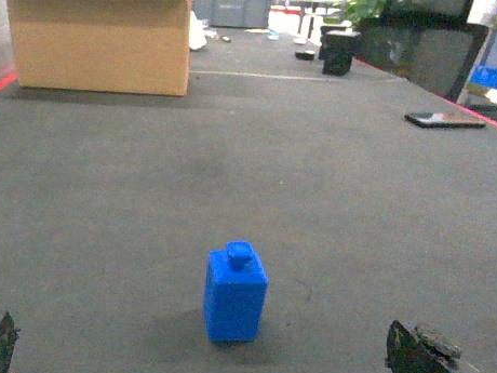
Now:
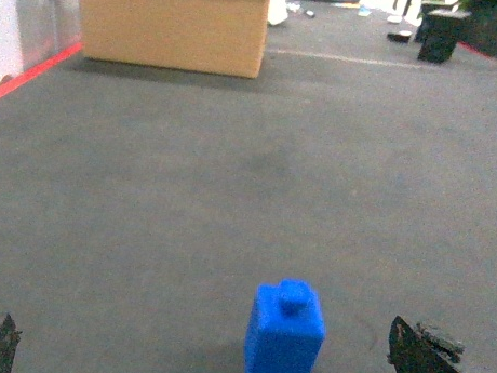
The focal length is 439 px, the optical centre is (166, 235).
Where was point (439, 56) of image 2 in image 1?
[339, 70]
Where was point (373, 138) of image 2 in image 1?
[292, 139]
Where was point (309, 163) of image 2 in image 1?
[240, 163]
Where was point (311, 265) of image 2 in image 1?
[251, 243]
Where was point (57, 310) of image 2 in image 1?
[32, 301]
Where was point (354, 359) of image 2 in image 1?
[295, 309]
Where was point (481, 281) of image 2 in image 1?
[389, 241]
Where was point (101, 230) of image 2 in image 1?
[61, 233]
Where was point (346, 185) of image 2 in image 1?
[273, 178]
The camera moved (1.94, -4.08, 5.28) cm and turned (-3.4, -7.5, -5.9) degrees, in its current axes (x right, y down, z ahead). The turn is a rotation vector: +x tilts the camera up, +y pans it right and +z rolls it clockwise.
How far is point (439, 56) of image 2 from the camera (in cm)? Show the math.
In image 1: (339, 70)
Lens distortion: small
Corrected for the turn = (339, 70) rotated by (3.4, 7.5, 5.9) degrees = (434, 51)
Shift in x = 434 - 439 = -5 px, too small to triangulate
Depth ≈ 135.2 cm
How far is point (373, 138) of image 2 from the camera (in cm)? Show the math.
In image 1: (292, 139)
Lens distortion: small
Corrected for the turn = (292, 139) rotated by (3.4, 7.5, 5.9) degrees = (371, 123)
Shift in y = 123 - 138 = -15 px
Pixels from centre = 123 - 235 = -112 px
Depth = (focal length · move down - pixels from centre · move ahead) / shift = (439 · (-4.08) - (-112) · 5.28) / (-15) = (-1791.12 - (-591.36)) / (-15) = -1199.76 / (-15) = 80.0 cm
